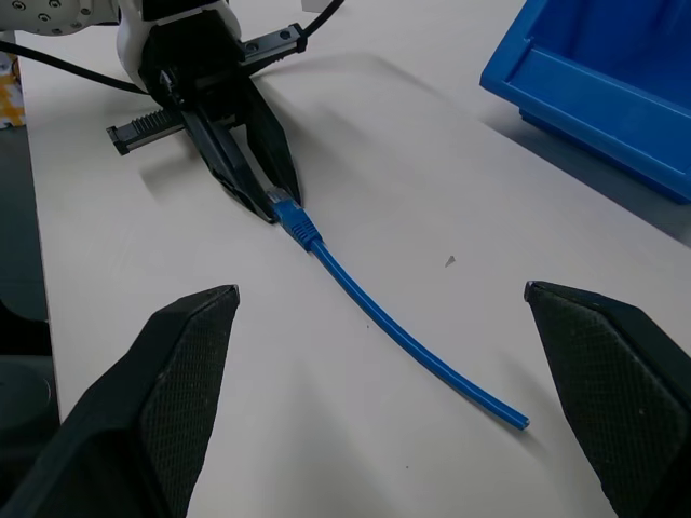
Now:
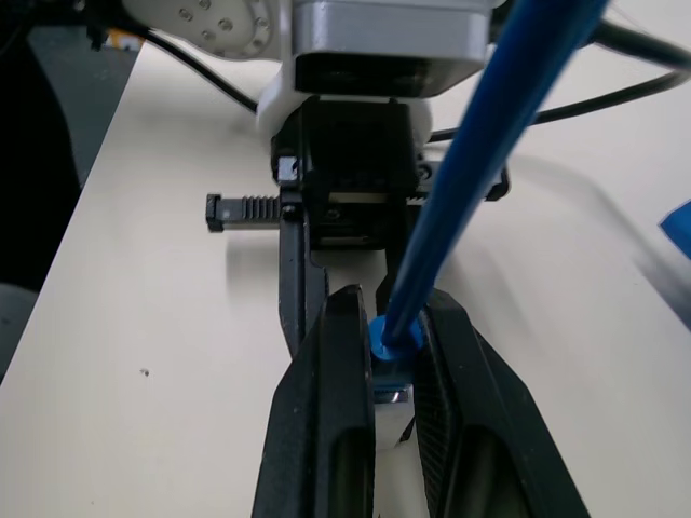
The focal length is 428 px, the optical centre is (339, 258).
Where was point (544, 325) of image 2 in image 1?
[430, 184]
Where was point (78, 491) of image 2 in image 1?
hidden
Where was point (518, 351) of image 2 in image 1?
[419, 205]
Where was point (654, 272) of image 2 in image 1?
[490, 125]
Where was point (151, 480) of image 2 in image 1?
hidden
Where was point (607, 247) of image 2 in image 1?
[454, 121]
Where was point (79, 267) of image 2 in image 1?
[76, 281]
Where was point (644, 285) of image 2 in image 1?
[486, 135]
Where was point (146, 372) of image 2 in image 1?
hidden
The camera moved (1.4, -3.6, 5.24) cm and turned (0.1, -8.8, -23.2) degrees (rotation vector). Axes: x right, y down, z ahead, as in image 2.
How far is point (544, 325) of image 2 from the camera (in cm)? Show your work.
Same point in image 1: (430, 184)
Lens distortion: small
Corrected for the turn = (430, 184) rotated by (-0.1, 8.8, 23.2) degrees = (523, 239)
Disparity in y = 239 - 325 = -86 px
Pixels from centre = 239 - 258 = -19 px
Depth = (focal length * move down - pixels from centre * move ahead) / disparity = (428 * (-3.6) - (-19) * 5.24) / (-86) = (-1540.8 - (-99.56)) / (-86) = -1441.24 / (-86) = 16.8 cm
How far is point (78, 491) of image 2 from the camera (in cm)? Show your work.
Same point in image 1: hidden, so can't triangulate
Depth ≈ 12.1 cm
